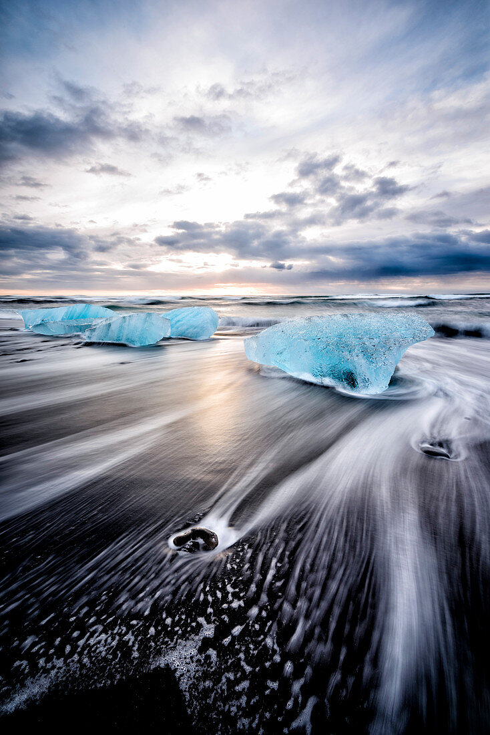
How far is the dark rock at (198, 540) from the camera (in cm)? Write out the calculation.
Edges: (172, 542), (217, 537)
Actual span: about 12.0 cm
Apparent span = sqrt((217 - 172)^2 + (542 - 537)^2) = 45 px
Focal length: about 290 px
Distance from the camera = focal length * actual span / apparent span = 290 * 12.0 / 45 = 77.3 cm
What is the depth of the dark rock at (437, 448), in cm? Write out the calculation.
Edges: (420, 450), (452, 450)
Actual span: about 13.4 cm
Apparent span = 452 - 420 = 32 px
Distance from the camera = focal length * actual span / apparent span = 290 * 13.4 / 32 = 121.4 cm
